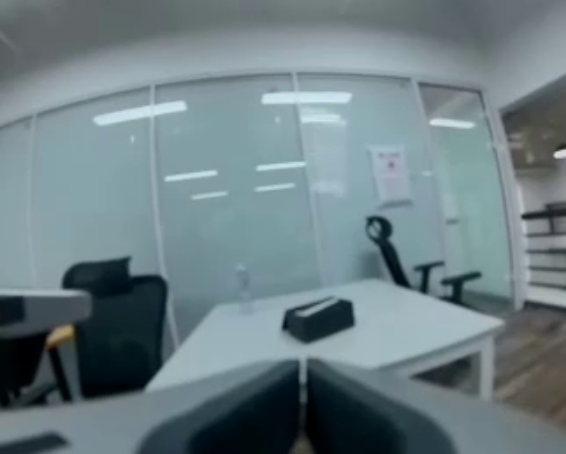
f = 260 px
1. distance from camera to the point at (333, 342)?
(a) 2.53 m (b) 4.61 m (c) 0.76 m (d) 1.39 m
c
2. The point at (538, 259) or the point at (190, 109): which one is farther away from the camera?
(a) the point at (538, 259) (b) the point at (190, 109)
a
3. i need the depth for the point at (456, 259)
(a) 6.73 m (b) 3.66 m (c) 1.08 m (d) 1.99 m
d
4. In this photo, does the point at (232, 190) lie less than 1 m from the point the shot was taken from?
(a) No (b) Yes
a
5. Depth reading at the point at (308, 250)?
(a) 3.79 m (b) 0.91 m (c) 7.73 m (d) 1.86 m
d
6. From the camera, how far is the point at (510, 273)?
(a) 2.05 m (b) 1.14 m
a
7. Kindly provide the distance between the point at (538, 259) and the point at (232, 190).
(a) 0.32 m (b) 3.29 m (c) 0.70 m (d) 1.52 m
b
